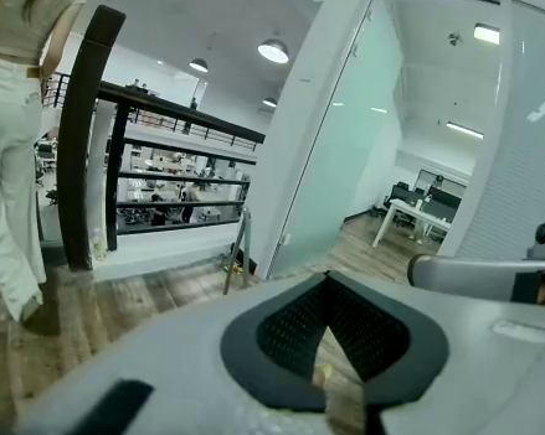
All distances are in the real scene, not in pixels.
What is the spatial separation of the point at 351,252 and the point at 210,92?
536.1cm

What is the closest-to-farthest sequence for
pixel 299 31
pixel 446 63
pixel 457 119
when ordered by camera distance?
pixel 446 63
pixel 299 31
pixel 457 119

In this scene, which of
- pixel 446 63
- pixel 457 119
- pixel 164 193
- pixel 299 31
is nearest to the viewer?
pixel 446 63

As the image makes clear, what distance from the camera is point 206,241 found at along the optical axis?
1.477m

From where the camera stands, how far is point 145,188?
5.265 meters

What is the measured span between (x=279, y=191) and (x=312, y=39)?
1118 millimetres

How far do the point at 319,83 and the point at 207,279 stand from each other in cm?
146.1

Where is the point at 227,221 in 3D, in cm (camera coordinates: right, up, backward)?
(-38.1, -3.5, -164.8)

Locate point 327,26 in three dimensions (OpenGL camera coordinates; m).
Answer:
(0.295, 1.300, -0.846)

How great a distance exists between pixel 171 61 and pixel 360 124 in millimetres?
4937

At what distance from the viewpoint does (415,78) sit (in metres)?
2.552

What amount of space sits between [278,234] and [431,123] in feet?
18.226

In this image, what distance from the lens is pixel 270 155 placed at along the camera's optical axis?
1.252 m

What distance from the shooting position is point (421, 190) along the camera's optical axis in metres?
4.137

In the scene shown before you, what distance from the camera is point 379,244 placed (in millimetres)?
2772

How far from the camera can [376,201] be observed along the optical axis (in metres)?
4.881

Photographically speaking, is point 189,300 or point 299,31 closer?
point 189,300

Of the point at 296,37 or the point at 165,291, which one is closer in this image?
the point at 165,291

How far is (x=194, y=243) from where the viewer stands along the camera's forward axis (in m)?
1.398

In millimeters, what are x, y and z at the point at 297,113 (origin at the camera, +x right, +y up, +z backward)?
(136, 662, -1074)

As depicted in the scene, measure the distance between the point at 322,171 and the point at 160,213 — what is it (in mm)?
4212

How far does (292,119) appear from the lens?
1102mm

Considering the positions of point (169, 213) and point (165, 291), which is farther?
point (169, 213)
